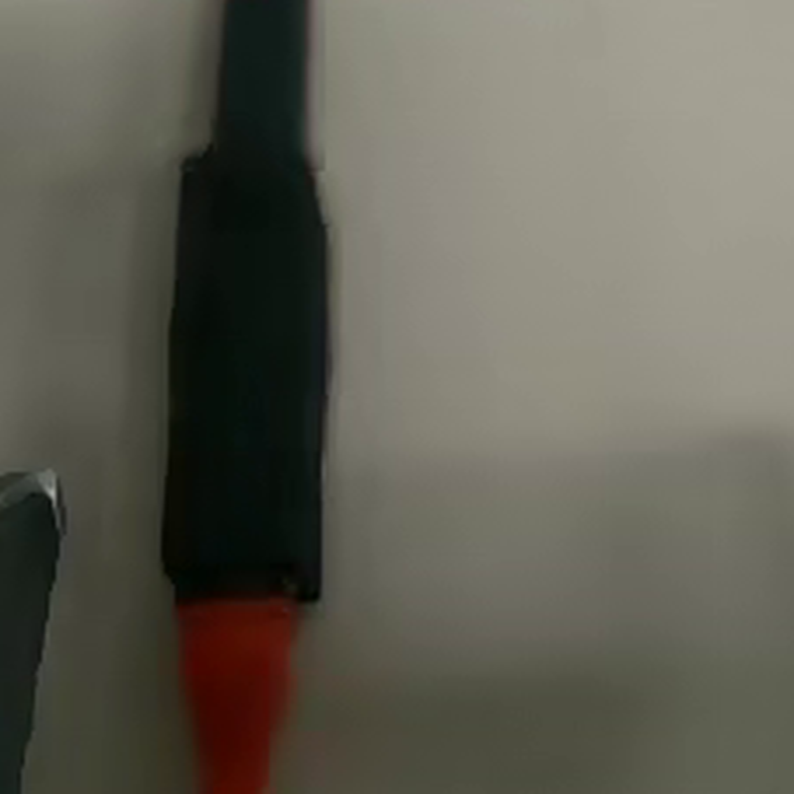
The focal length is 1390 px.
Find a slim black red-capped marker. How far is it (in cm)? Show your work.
Location: (253, 229)
Opposite edges: (174, 319), (328, 325)
Apparent size = √((328 - 174)² + (325 - 319)²) = 154 px
True size ≈ 1.4 cm
Distance from the camera = focal length × true size / apparent size = 1390 × 1.4 / 154 = 12.6 cm
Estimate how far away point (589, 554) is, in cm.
12.3
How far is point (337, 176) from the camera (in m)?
0.141
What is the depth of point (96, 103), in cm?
14.6
